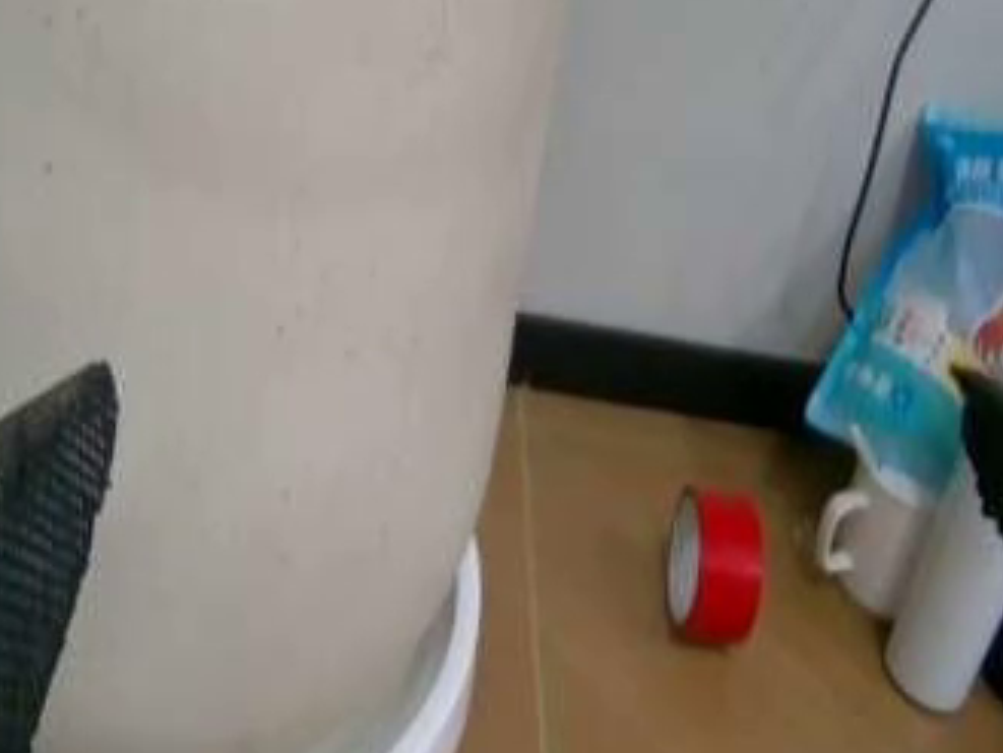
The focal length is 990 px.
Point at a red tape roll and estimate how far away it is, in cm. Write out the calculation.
Position in the image: (708, 562)
Opposite edges: (669, 567), (766, 567)
Size in the image = 766 − 669 = 97 px
Physical size ≈ 7.6 cm
Depth = focal length × physical size / size in the image = 990 × 7.6 / 97 = 77.6 cm
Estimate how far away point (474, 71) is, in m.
0.37
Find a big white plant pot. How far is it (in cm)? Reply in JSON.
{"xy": [141, 193], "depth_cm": 32.8}
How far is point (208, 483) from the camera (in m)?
0.39
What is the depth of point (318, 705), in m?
0.48
